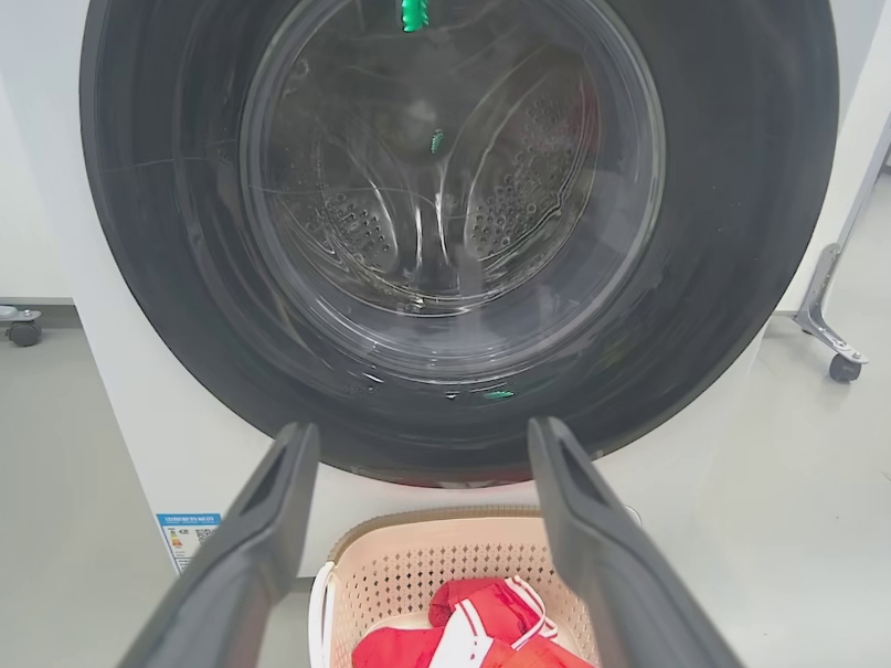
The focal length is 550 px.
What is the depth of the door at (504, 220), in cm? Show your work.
Actual size ~ 44.2 cm
Opposite edges: (98, 220), (816, 220)
Size in the image = 816 - 98 = 718 px
Distance from the camera = focal length * actual size / size in the image = 550 * 44.2 / 718 = 33.9 cm
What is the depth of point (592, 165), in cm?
39.8
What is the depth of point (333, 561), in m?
0.463
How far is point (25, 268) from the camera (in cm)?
89.6
